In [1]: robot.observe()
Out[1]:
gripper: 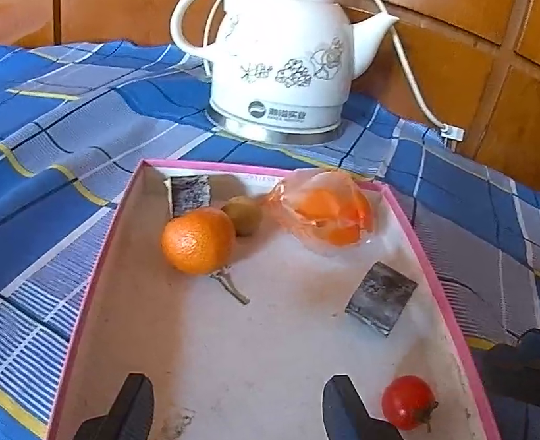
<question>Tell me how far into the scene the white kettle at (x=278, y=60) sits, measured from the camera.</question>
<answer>36.2 cm</answer>
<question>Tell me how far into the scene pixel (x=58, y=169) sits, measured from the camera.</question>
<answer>28.4 cm</answer>
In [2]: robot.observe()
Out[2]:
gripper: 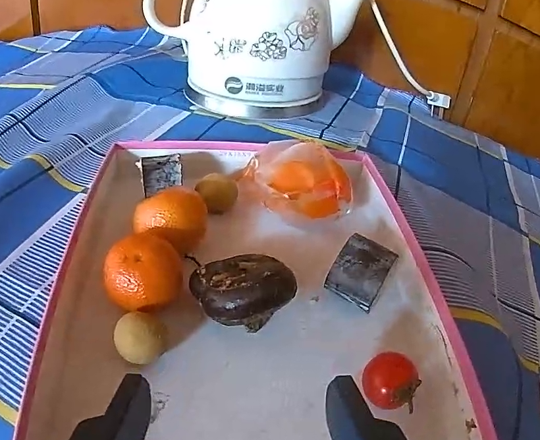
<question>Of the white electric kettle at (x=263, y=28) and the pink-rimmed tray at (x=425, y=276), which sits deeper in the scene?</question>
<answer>the white electric kettle</answer>
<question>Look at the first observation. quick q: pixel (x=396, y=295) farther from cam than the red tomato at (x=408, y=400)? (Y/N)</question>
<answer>Y</answer>
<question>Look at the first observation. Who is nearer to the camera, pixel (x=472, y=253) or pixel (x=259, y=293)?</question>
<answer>pixel (x=259, y=293)</answer>
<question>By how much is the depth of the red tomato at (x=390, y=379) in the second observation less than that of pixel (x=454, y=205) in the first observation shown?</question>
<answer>21.2 cm</answer>
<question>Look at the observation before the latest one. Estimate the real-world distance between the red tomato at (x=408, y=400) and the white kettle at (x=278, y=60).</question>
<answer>30.9 cm</answer>
